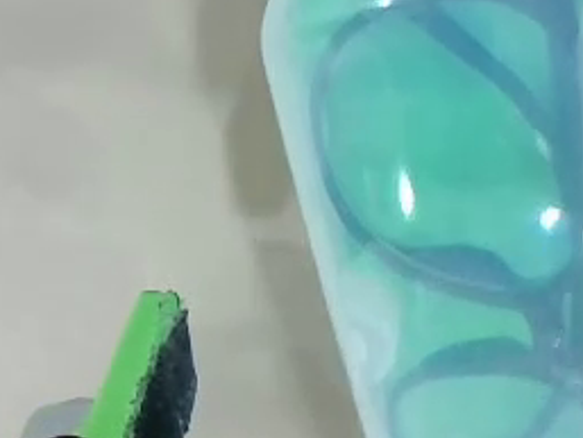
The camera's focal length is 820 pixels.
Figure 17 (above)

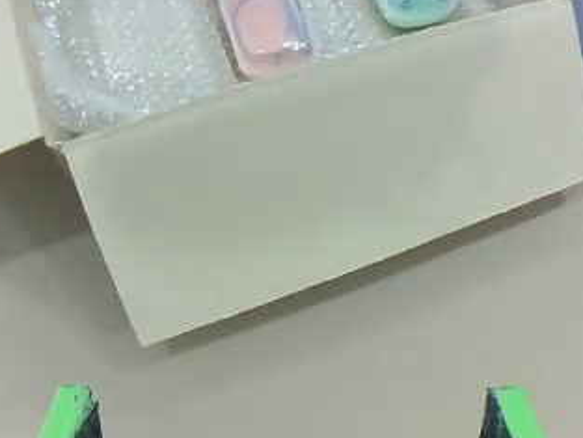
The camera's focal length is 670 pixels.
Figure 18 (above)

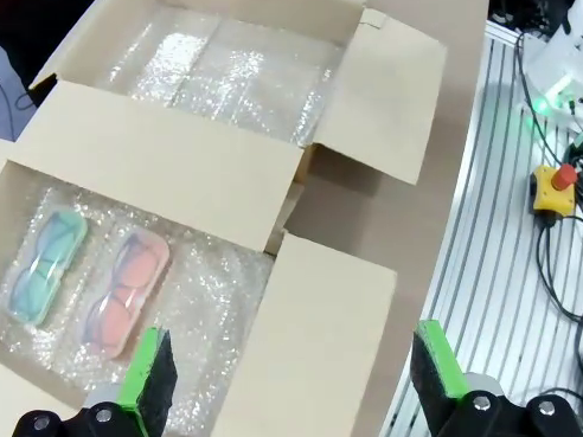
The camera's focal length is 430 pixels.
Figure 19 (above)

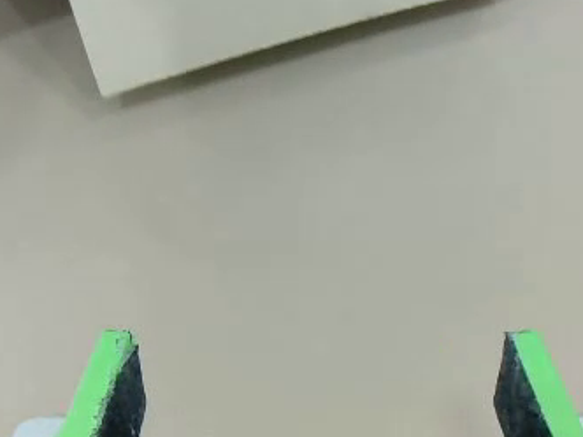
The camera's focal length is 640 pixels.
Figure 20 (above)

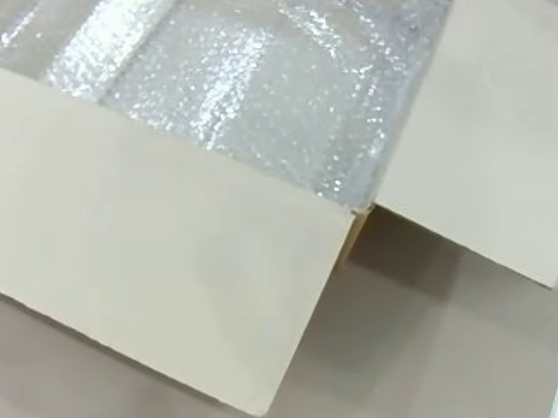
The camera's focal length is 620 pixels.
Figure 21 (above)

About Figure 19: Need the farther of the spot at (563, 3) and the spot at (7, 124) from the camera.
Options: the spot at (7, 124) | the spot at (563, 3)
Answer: the spot at (563, 3)
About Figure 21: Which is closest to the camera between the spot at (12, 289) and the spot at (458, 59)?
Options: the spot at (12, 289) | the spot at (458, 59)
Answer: the spot at (12, 289)
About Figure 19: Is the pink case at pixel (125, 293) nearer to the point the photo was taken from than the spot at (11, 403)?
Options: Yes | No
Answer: No
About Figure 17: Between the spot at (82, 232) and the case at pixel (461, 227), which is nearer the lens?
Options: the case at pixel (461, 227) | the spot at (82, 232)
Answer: the case at pixel (461, 227)
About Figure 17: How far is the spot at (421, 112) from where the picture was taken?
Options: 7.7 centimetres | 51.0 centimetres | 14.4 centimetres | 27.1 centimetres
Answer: 14.4 centimetres
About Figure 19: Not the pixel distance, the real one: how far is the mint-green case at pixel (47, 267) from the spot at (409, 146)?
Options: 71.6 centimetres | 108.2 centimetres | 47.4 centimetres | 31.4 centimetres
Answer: 47.4 centimetres
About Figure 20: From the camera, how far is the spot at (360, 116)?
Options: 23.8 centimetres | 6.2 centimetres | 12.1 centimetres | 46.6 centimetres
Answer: 46.6 centimetres
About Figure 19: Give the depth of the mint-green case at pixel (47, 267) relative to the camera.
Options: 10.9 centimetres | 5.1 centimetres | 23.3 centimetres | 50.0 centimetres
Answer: 50.0 centimetres
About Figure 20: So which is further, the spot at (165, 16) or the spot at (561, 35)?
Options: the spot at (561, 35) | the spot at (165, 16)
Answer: the spot at (561, 35)
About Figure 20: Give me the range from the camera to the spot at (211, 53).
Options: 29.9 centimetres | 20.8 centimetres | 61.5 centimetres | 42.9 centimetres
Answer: 42.9 centimetres
